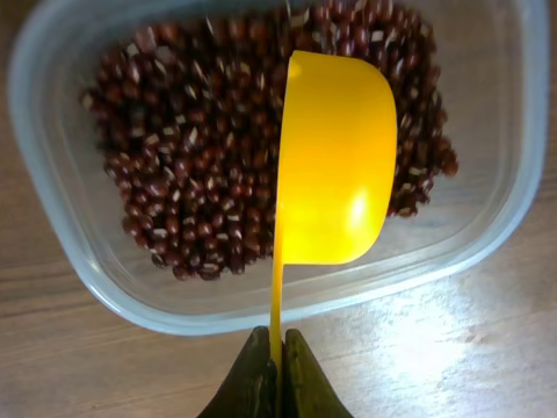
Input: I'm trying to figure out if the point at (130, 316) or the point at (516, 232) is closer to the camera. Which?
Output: the point at (130, 316)
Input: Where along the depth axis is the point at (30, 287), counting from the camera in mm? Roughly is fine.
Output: 201 millimetres
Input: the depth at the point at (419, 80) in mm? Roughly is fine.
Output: 156 millimetres
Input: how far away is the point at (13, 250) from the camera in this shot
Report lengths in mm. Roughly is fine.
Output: 193 millimetres
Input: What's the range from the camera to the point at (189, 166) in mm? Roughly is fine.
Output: 138 millimetres
